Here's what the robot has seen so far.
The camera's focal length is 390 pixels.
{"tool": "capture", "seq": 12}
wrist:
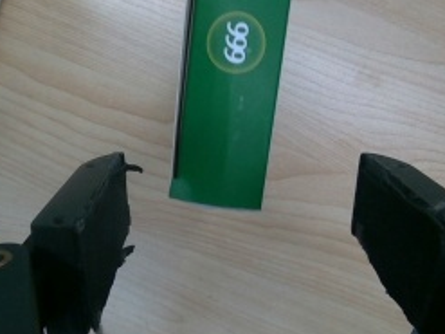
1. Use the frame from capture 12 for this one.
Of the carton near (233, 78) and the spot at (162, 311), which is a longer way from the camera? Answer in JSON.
{"value": "spot at (162, 311)"}
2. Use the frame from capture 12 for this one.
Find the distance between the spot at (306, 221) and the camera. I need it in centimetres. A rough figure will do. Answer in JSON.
{"value_cm": 26}
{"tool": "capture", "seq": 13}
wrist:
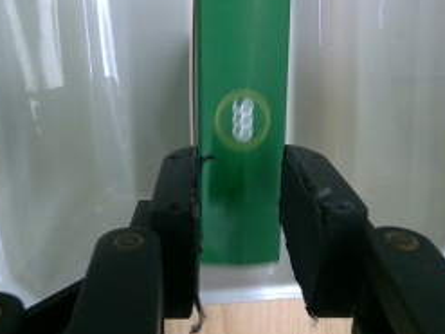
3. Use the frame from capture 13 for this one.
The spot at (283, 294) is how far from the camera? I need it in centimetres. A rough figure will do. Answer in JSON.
{"value_cm": 15}
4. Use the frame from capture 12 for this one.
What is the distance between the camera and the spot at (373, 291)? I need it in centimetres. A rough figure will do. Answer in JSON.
{"value_cm": 27}
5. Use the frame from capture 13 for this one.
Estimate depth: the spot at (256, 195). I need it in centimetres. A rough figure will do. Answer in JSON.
{"value_cm": 10}
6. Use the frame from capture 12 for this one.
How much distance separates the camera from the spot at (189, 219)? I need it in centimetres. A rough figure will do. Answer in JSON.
{"value_cm": 26}
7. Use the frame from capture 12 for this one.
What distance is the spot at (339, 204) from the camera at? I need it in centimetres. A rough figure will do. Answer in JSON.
{"value_cm": 26}
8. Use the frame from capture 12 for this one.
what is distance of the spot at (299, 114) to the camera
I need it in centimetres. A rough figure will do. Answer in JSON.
{"value_cm": 25}
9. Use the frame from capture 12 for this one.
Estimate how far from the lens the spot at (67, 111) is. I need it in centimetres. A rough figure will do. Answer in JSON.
{"value_cm": 24}
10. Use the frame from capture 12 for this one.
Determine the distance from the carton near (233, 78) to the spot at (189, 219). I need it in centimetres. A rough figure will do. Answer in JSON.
{"value_cm": 16}
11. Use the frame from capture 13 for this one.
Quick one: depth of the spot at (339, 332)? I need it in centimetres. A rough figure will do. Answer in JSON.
{"value_cm": 30}
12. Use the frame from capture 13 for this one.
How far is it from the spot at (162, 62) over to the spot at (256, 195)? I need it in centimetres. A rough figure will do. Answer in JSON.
{"value_cm": 18}
